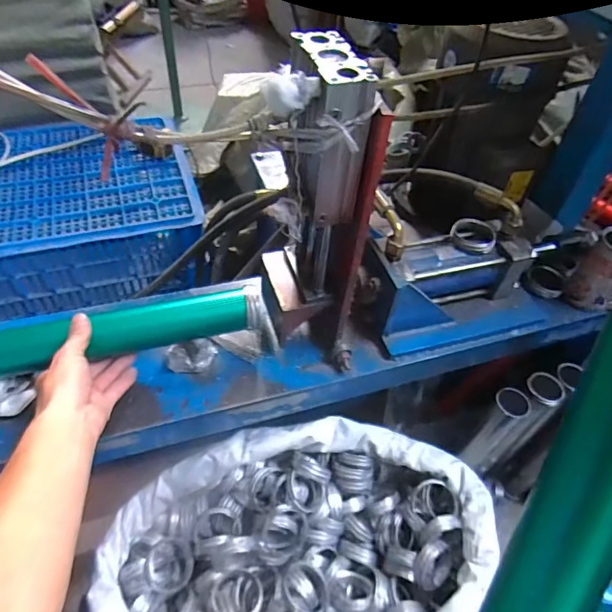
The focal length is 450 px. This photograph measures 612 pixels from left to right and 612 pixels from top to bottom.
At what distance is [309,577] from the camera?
1.781 ft

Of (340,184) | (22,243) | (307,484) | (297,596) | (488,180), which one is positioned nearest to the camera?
(340,184)

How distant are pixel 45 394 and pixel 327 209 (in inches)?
12.21

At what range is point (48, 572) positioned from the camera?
1.015ft

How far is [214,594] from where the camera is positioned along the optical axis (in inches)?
20.87

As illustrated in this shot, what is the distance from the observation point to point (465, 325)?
628 millimetres

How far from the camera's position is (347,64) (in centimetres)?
34.8

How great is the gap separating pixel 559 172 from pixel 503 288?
200mm

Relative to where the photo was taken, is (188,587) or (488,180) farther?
(488,180)

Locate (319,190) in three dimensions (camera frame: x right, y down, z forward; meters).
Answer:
(0.012, -0.102, 0.400)

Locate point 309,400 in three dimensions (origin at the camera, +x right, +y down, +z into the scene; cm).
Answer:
(0.5, 12.2, 58.3)

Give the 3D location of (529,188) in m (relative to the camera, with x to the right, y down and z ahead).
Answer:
(0.354, -0.186, 0.718)

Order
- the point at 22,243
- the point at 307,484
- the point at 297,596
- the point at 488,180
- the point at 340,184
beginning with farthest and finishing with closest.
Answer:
the point at 22,243
the point at 488,180
the point at 307,484
the point at 297,596
the point at 340,184

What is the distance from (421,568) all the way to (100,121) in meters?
0.58

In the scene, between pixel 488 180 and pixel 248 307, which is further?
pixel 488 180

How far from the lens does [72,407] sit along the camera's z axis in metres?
0.41

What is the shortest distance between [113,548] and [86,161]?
0.82 meters

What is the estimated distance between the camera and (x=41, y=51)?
3.067 ft

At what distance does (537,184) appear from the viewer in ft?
2.33

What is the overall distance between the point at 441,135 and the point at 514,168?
137mm

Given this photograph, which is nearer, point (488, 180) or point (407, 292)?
point (407, 292)

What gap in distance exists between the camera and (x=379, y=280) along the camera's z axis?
555mm

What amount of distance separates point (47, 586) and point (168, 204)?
769mm
